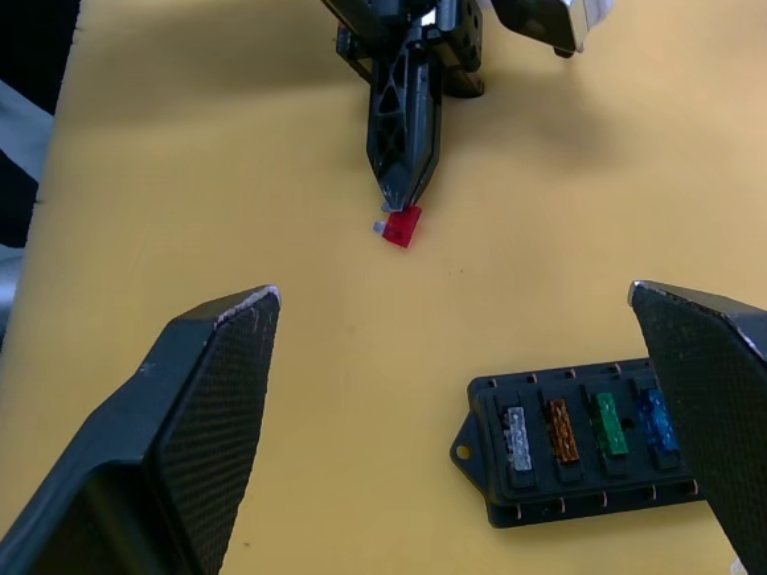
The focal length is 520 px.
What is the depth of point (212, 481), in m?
0.069
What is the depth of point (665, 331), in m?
0.092
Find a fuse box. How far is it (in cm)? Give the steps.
Position in the image: (589, 436)
Edge pixels: (560, 369), (581, 516)
Apparent span = √((581 - 560)² + (516 - 369)²) = 148 px
Physical span ≈ 5.1 cm
Depth = focal length × physical span / apparent span = 520 × 5.1 / 148 = 17.9 cm
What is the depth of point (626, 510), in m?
0.174
